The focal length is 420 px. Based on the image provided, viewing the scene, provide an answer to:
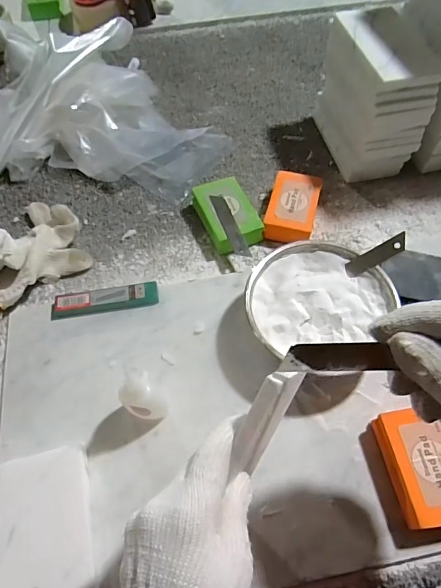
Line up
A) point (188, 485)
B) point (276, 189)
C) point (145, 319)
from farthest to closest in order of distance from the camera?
point (276, 189) > point (145, 319) > point (188, 485)

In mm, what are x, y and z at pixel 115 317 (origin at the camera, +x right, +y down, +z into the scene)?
(-115, 26, 458)

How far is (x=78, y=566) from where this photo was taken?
32.6cm

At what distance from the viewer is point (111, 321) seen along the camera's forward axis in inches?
17.97

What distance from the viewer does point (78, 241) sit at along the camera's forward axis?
1.718 feet

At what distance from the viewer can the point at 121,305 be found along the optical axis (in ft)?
1.509

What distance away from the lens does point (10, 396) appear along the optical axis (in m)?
0.415

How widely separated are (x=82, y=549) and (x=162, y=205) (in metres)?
0.394

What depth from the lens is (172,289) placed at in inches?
18.81

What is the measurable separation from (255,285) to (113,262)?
187mm

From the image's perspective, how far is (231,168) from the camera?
1.944 feet

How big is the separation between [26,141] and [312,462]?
0.532m

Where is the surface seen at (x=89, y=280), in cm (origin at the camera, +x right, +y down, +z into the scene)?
(-15.7, -1.6, 49.6)

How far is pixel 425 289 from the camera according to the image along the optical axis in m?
0.448

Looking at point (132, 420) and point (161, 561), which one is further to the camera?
point (132, 420)

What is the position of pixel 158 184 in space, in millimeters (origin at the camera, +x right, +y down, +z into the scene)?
(-86, -152, 575)

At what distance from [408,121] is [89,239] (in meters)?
0.419

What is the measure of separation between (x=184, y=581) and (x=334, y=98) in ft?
1.908

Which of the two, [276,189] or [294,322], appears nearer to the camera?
[294,322]

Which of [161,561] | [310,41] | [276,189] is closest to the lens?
[161,561]

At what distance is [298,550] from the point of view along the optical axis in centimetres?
34.2

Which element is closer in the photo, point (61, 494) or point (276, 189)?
point (61, 494)

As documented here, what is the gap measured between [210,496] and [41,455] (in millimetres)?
201
